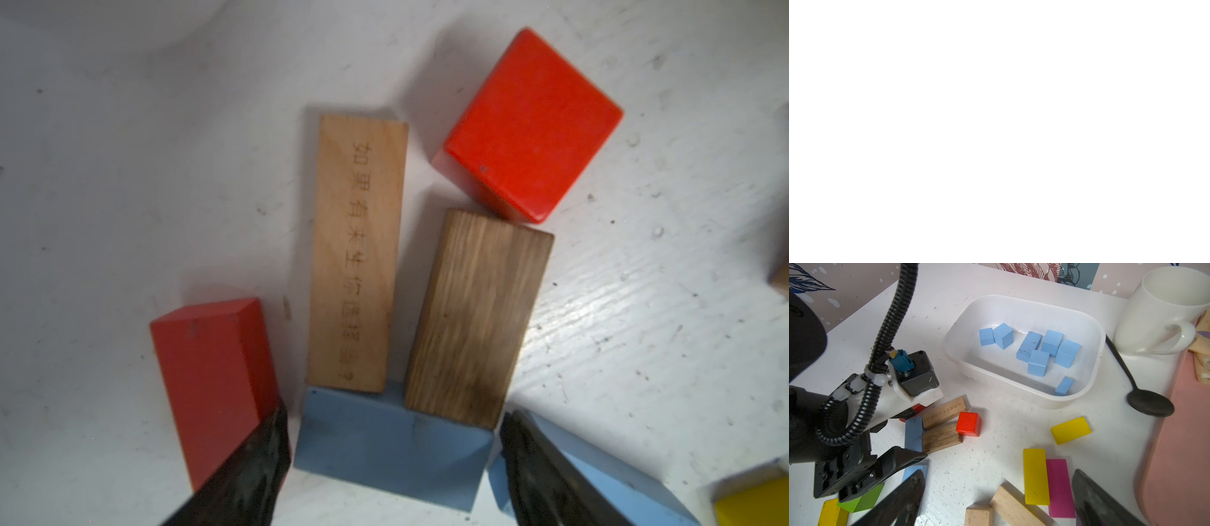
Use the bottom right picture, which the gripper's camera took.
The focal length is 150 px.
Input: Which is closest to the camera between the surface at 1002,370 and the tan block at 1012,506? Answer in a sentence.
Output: Comparing the surface at 1002,370 with the tan block at 1012,506, the nearer to the camera is the tan block at 1012,506.
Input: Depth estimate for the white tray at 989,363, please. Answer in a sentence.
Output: The distance from the camera to the white tray at 989,363 is 11.9 in.
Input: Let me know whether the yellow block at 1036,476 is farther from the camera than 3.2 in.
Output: Yes
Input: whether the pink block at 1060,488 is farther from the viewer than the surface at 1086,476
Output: Yes
